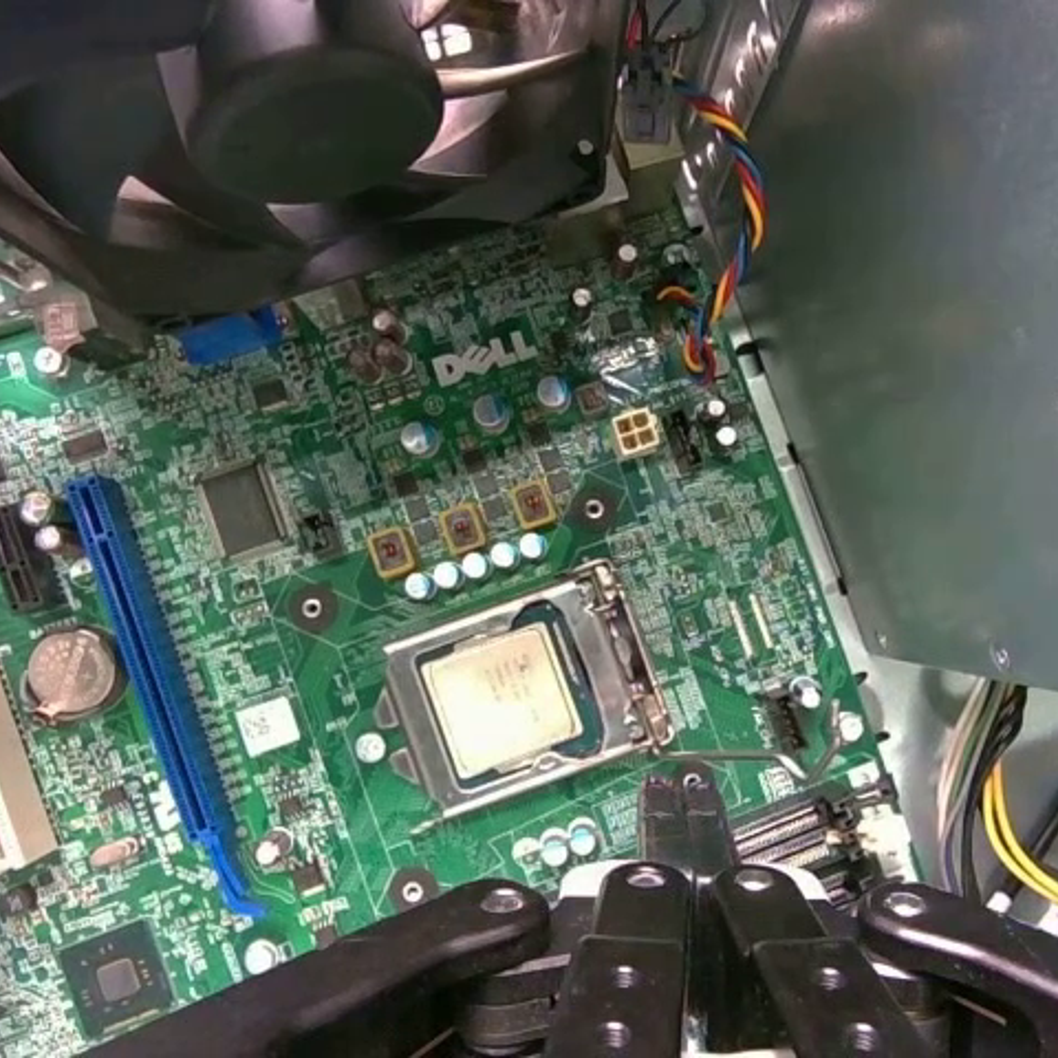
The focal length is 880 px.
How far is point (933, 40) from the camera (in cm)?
12.1
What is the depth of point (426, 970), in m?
0.093
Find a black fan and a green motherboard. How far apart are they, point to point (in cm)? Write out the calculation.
Black fan: at (197, 155), depth ≈ 12.2 cm
Green motherboard: at (285, 501), depth ≈ 22.0 cm
Gap across the image ≈ 5.2 cm
Depth gap = 22.0 − 12.2 = 9.8 cm
Distance = √(gap across the image² + depth gap²) = √(5.2² + 9.8²) = 11.1 cm
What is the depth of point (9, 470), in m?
0.213
